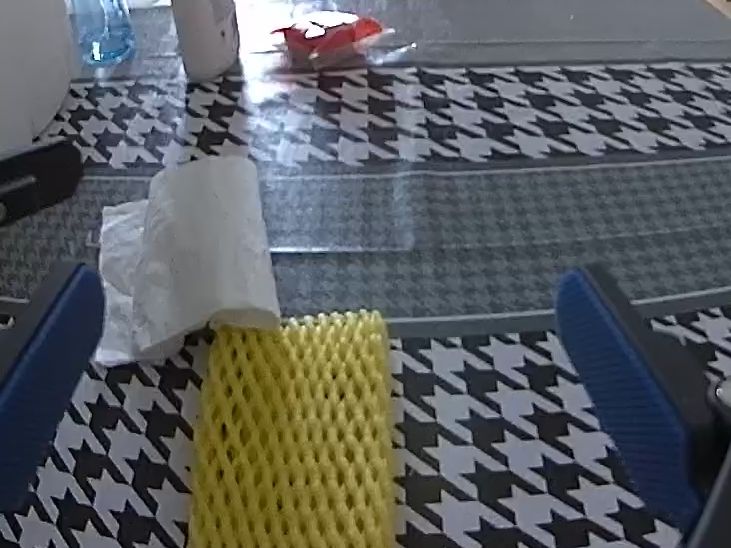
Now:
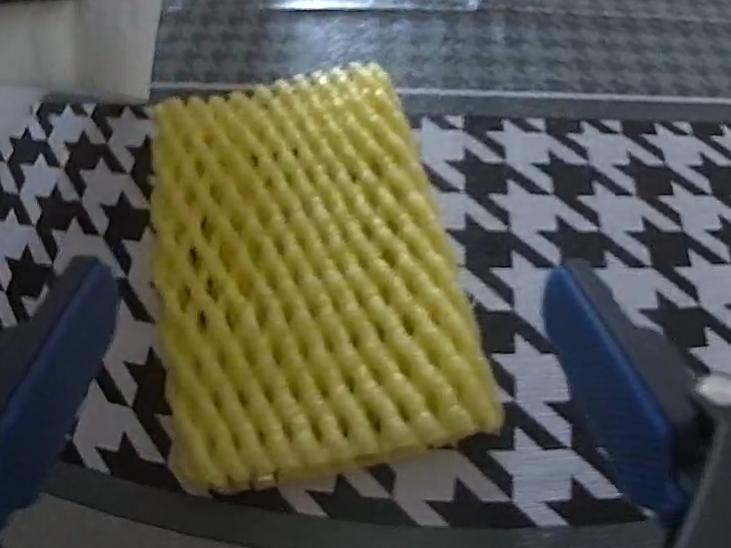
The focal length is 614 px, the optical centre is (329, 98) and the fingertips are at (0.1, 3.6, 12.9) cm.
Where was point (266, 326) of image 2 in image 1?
[261, 485]
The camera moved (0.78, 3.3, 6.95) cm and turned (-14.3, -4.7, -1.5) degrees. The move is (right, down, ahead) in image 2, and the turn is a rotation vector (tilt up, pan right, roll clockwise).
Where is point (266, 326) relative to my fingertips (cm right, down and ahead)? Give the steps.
In image 1: (261, 485)
Lens distortion: too large to triangulate
Estimated depth ≈ 12.6 cm
Right of the camera ≈ -1.4 cm
Down from the camera ≈ 4.9 cm
From the fingertips = (right, down, depth) - fingertips = (-1.4, 4.9, 12.6) - (0.1, 3.6, 12.9) = (-1.5, 1.3, -0.3) cm
Between the fingers? maybe
